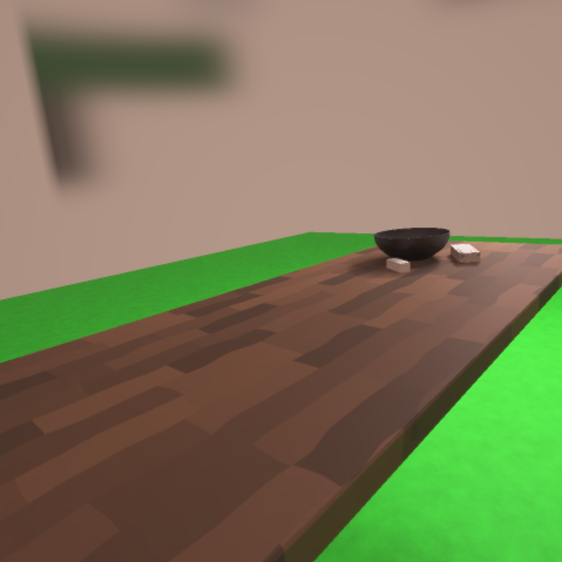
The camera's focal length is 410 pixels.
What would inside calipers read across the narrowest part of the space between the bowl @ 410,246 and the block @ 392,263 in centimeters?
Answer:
About 2cm
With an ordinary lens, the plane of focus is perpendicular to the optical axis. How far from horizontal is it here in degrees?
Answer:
About 77 degrees
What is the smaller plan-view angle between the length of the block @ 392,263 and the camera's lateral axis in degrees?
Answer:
About 76 degrees
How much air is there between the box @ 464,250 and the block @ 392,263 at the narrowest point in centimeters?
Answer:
About 12cm
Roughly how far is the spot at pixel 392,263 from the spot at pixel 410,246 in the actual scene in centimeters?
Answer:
About 6cm
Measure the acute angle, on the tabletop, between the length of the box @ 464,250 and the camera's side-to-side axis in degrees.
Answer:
About 77 degrees
